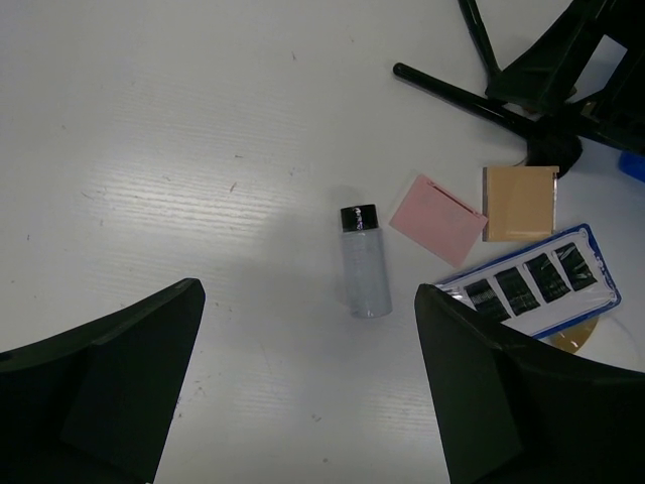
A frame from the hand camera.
Find the distance between the point at (x=606, y=230) and the point at (x=545, y=457). (Unit: centimeters) I get 38 cm.
Find the distance between the point at (x=25, y=101) and the point at (x=492, y=174). (Unit: centimeters) I get 39 cm.
Find the distance between the point at (x=526, y=443) and the point at (x=163, y=264). (Unit: centimeters) I get 30 cm.
